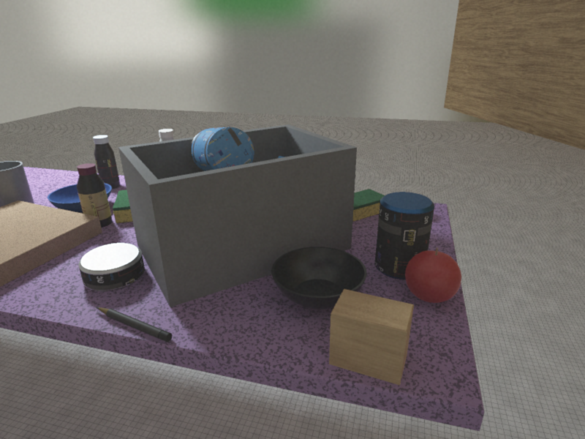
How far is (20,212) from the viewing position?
2.413 ft

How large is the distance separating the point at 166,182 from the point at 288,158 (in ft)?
0.547

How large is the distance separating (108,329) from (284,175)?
293mm

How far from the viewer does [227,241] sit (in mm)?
536

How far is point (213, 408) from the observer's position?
1143 millimetres

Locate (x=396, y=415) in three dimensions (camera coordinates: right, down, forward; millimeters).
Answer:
(289, 544, 1114)

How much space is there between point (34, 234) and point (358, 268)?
20.58 inches

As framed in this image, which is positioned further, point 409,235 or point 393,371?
point 409,235

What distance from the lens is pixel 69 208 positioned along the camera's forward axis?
2.551 feet

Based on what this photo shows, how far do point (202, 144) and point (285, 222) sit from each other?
16.7 cm

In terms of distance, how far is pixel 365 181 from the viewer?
9.412 feet

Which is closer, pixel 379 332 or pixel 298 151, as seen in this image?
pixel 379 332

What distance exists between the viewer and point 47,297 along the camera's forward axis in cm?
55.0

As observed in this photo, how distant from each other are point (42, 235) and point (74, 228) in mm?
47

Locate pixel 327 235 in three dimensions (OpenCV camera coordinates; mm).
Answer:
(54, 24, 626)

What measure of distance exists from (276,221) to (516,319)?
1300 millimetres

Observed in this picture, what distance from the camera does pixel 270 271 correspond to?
59.2 cm

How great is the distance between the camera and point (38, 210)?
2.441 ft

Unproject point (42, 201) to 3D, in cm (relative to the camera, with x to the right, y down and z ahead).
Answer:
(-54.1, -3.9, 87.0)

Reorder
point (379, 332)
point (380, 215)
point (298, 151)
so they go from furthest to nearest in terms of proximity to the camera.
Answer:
point (298, 151)
point (380, 215)
point (379, 332)

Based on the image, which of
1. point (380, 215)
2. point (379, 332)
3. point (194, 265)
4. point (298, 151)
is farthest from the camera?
point (298, 151)

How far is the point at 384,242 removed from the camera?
0.569 m
